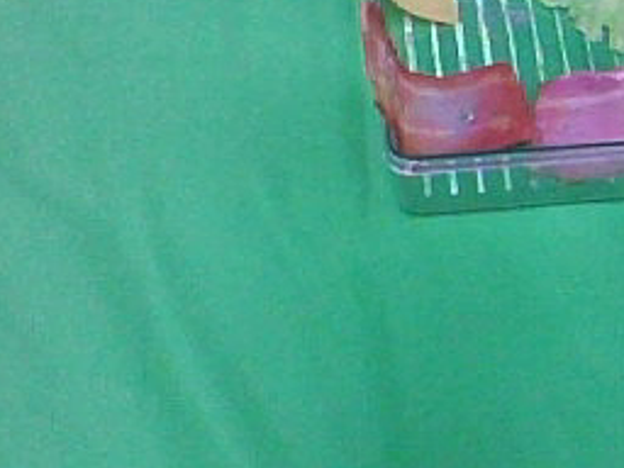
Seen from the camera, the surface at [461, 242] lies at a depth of four hundred seventy millimetres.
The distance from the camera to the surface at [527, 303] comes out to four hundred fifty-seven millimetres.
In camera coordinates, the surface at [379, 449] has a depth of four hundred thirty-five millimetres.
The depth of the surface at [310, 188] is four hundred eighty-five millimetres.
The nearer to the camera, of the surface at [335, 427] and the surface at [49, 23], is the surface at [335, 427].
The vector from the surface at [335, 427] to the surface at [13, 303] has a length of one hundred thirty millimetres.
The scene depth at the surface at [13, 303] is four hundred sixty-nine millimetres.
